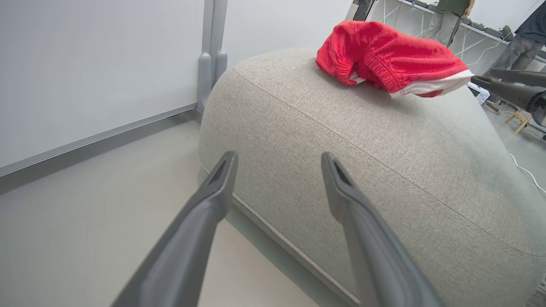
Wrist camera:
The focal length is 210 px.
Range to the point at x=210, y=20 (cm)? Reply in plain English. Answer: The point at x=210, y=20 sits 53.8 centimeters from the camera.
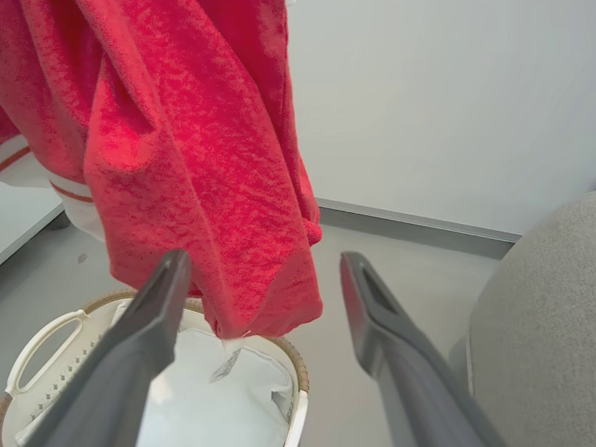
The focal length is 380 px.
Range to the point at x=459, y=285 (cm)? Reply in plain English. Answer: The point at x=459, y=285 sits 70.7 centimeters from the camera.
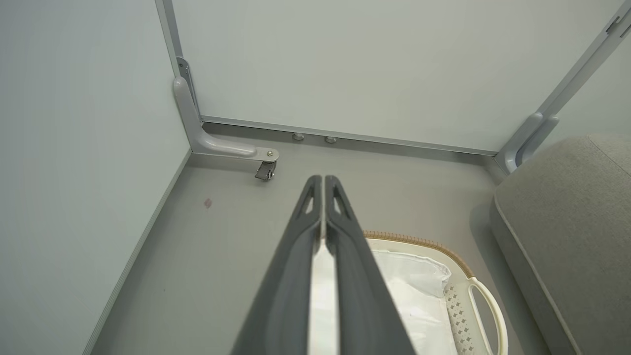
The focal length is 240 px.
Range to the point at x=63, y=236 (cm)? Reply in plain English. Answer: The point at x=63, y=236 sits 25.3 centimeters from the camera.
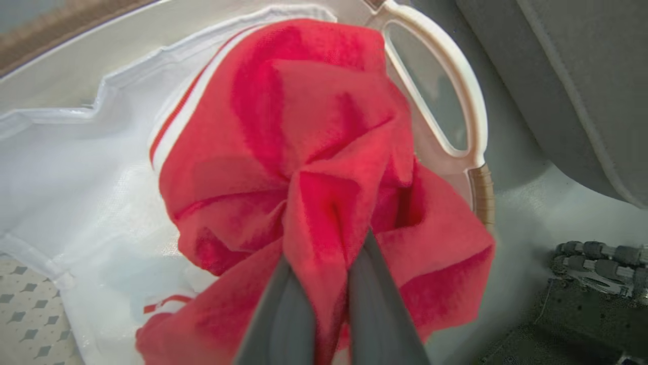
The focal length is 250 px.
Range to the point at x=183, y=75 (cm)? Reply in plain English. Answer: The point at x=183, y=75 sits 16.2 centimeters from the camera.
